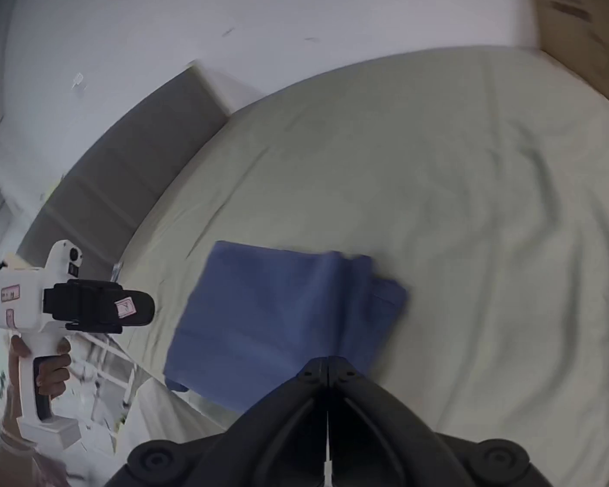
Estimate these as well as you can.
For the spot at pixel <230, 163> and the spot at pixel <507, 261>, which is farther from the camera?
the spot at pixel <230, 163>

For the spot at pixel <170, 394> and the spot at pixel <158, 93>, which is farther from the camera?
the spot at pixel <158, 93>

For the spot at pixel <355, 458> and the spot at pixel <197, 397>, which is farther from the camera?
the spot at pixel <197, 397>

